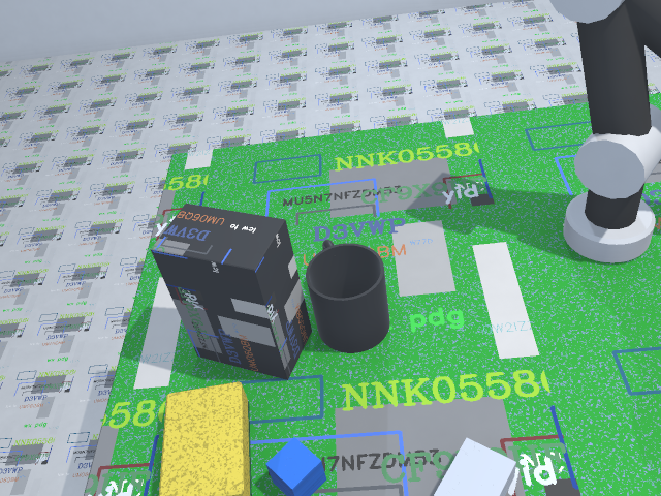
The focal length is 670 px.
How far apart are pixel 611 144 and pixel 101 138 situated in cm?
230.4

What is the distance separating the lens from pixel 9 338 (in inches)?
74.46

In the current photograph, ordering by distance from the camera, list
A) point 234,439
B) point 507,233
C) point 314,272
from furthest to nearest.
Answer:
1. point 507,233
2. point 314,272
3. point 234,439

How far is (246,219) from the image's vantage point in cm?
60.7

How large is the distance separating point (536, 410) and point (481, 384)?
5.4 centimetres

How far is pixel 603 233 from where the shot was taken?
71.2 cm

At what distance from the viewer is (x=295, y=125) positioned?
8.128 feet

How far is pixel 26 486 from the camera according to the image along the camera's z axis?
5.065 ft

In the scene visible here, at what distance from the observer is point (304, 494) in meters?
0.571

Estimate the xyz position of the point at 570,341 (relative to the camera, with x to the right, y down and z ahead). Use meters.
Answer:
(0.234, 0.091, 0.663)

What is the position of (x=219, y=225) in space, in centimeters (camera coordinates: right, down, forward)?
(-10.1, -2.0, 60.6)

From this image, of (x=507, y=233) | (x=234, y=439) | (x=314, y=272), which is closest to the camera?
(x=234, y=439)

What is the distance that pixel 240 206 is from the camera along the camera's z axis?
0.880 m

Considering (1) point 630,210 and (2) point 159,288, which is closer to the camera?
(1) point 630,210

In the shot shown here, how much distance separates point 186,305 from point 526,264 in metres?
0.370

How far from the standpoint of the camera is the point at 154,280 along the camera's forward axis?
0.800 meters

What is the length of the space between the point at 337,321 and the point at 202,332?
5.34 inches

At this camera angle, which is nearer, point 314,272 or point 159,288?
point 314,272

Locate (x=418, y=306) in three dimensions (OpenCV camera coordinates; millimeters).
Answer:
(94, 62, 719)

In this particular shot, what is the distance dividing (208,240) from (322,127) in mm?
1902

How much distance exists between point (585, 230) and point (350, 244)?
252 millimetres

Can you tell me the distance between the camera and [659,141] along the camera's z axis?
650 millimetres
